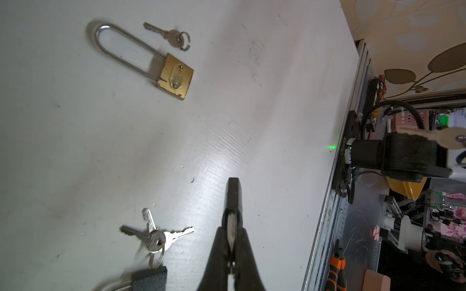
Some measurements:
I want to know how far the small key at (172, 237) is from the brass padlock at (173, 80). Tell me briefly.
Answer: 5.5 inches or so.
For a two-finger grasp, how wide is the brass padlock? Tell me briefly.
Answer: The brass padlock: about 1.0 inches.
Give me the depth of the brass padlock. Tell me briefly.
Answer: Maybe 5.7 inches.
